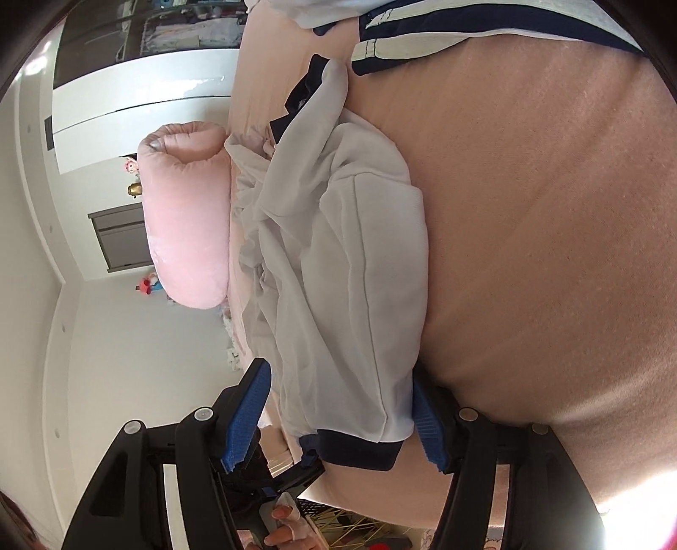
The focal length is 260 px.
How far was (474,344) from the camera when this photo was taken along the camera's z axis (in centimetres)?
8.6

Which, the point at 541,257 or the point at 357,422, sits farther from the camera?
the point at 357,422

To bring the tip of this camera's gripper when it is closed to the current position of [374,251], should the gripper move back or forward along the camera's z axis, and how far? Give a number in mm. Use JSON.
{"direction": "back", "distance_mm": 35}

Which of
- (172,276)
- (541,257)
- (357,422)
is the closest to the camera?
(541,257)

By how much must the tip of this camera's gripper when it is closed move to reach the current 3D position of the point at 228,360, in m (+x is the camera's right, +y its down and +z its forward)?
(-1.018, 0.566, 2.034)

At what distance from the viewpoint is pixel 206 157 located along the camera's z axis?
74.5cm

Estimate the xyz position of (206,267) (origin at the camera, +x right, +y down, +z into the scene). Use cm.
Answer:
(-52.7, -10.3, 93.2)

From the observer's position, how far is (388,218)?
92 mm

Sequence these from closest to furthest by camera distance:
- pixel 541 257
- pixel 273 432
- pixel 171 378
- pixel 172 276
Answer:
pixel 541 257, pixel 273 432, pixel 172 276, pixel 171 378

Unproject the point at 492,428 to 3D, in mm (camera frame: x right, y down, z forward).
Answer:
(49, 43, 66)

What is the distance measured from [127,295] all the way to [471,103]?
3.25m

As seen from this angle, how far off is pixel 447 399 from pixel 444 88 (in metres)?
0.12

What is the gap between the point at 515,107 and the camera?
5.1 cm

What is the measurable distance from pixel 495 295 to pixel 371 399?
6.3 centimetres

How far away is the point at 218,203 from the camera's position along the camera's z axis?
30.65 inches

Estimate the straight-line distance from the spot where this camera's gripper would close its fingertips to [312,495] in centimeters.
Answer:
25.4

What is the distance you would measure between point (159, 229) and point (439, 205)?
0.96 metres

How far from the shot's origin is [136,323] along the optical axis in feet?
6.84

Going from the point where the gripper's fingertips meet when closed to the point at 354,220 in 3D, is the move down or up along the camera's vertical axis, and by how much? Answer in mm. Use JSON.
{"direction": "up", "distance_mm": 63}

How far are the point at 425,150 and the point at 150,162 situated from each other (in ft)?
3.09

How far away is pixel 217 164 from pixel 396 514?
923 mm

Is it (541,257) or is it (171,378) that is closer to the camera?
(541,257)

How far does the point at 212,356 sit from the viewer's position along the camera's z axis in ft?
7.07

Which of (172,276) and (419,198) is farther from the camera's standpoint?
(172,276)

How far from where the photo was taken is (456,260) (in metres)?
0.09

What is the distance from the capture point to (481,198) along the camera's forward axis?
0.240 ft

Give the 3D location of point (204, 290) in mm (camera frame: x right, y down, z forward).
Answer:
(-575, -15, 998)
